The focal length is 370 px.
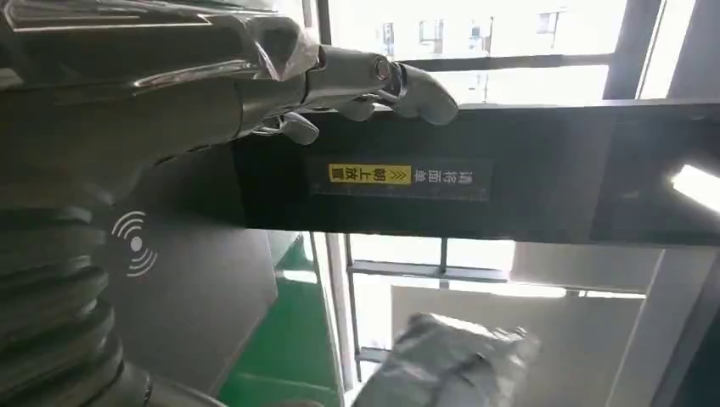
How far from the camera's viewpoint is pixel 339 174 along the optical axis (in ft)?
1.375

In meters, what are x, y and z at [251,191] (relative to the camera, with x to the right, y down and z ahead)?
(-0.143, -0.018, 0.456)

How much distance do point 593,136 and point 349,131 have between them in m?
0.240

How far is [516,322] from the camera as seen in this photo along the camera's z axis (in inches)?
119.41

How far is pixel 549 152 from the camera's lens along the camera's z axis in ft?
1.163

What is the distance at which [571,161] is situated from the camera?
35.3 cm

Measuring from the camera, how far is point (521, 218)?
38.9 centimetres

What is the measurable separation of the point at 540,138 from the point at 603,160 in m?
0.063

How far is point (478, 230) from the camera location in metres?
0.406

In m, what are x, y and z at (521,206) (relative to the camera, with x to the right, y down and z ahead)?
(0.165, 0.001, 0.384)

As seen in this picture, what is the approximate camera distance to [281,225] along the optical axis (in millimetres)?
465

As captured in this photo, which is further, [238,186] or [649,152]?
[238,186]

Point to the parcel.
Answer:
(450,361)

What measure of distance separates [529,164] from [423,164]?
0.106 m

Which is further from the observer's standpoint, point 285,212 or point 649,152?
point 285,212

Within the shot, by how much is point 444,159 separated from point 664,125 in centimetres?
19.5

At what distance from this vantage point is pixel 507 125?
13.91 inches
